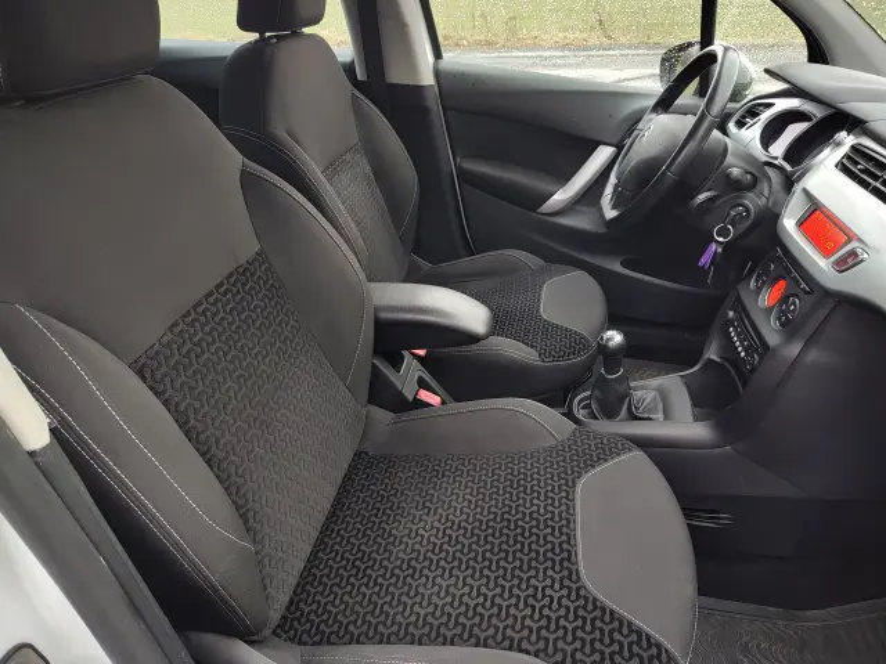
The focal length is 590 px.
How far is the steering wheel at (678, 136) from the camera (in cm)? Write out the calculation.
Edge pixels: (737, 51), (607, 226)
Actual size: about 42.8 cm
Size in pixels = sqrt((737 - 607)^2 + (226 - 51)^2) = 218 px
Distance = focal length * actual size / size in pixels = 590 * 42.8 / 218 = 115.8 cm
